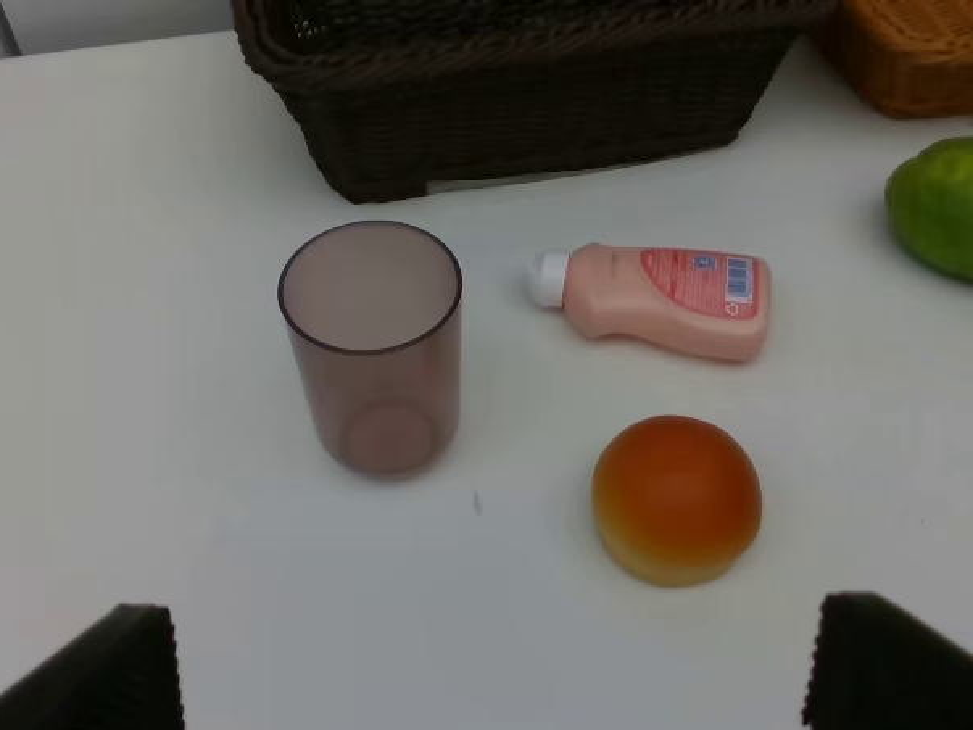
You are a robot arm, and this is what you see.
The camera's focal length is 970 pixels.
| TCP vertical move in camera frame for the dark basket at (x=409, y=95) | up |
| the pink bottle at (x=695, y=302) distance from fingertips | 35 cm |
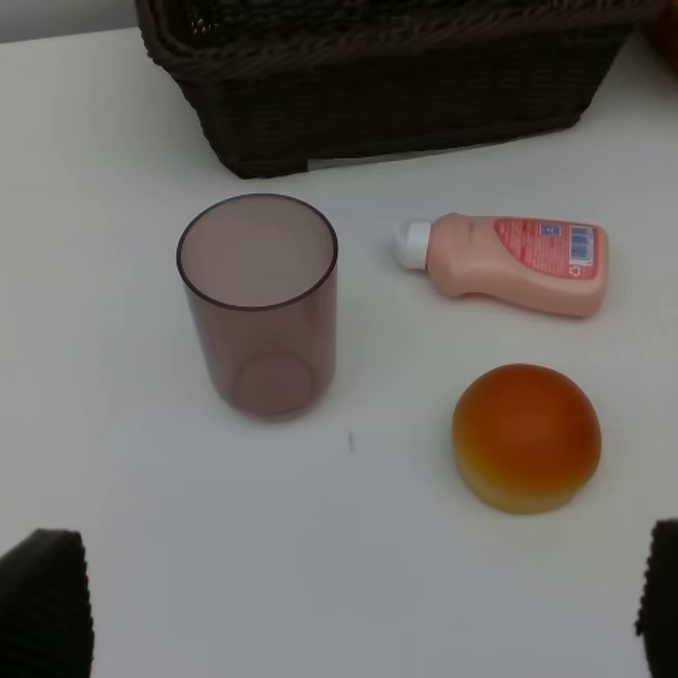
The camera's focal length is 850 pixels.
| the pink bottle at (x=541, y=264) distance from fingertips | 35 cm |
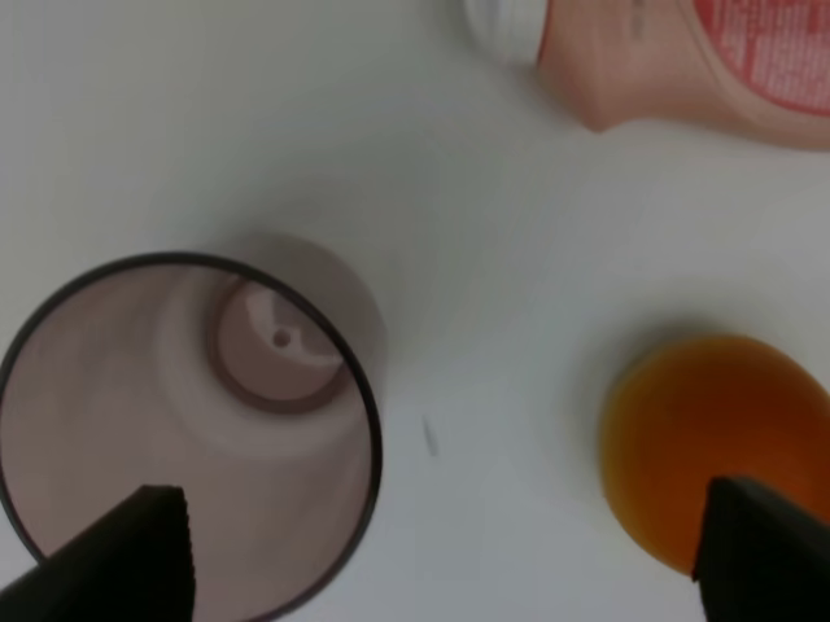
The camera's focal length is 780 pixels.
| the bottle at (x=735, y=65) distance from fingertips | 14 cm |
